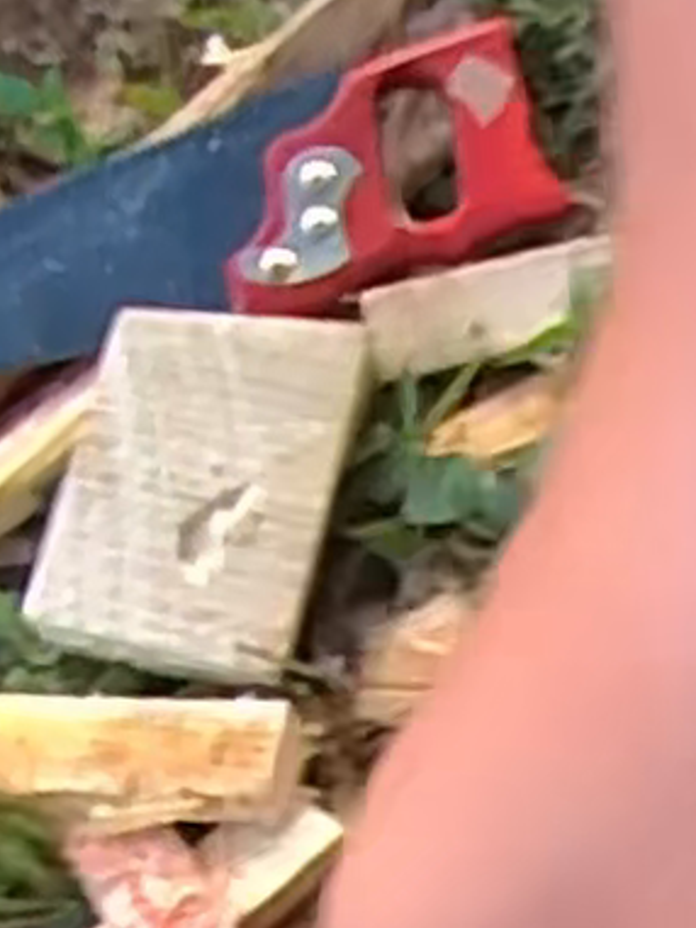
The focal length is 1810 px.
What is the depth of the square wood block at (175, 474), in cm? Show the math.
Opposite edges: (247, 315), (146, 670)
Physical span ≈ 13.1 cm
Span in pixels = √((247 - 146)² + (670 - 315)²) = 369 px
Depth = focal length · physical span / span in pixels = 1810 · 13.1 / 369 = 64.3 cm
